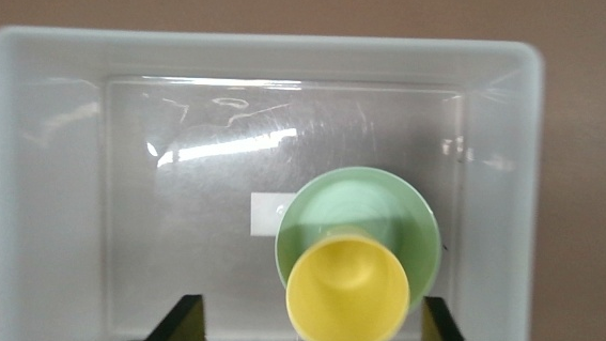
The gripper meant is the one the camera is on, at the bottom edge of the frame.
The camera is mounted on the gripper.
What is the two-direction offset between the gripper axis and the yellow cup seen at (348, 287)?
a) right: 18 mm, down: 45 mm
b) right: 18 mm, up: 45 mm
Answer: a
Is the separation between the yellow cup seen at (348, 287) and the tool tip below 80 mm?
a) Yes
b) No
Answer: b
